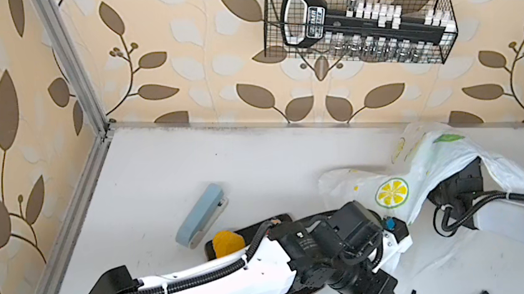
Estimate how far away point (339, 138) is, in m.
1.204
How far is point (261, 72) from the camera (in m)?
1.124
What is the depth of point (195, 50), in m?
1.081
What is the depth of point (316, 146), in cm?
122.9
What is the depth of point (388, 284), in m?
0.664
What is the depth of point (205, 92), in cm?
118.4
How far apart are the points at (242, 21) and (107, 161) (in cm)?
49.3
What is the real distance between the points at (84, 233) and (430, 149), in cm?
76.3
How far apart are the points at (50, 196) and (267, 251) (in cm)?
70.6
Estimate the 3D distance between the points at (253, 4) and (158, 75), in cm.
31.8
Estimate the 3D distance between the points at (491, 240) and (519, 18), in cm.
50.2
